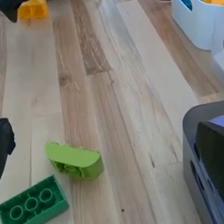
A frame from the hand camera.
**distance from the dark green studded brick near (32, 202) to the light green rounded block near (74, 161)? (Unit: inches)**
2.3 inches.

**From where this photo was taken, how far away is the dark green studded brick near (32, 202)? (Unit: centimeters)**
25.5 centimeters.

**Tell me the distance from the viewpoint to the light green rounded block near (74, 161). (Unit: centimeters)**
26.4 centimeters.

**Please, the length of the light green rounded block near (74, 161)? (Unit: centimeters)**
6.1 centimeters.

